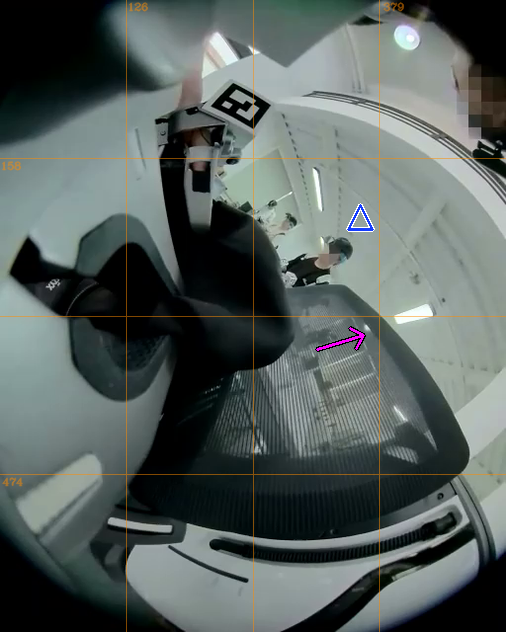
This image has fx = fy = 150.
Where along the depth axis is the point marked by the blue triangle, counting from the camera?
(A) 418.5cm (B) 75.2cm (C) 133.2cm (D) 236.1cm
D
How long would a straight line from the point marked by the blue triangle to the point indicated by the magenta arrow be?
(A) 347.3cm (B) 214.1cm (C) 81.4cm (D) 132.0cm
A
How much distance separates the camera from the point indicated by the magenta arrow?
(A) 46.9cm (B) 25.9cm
B
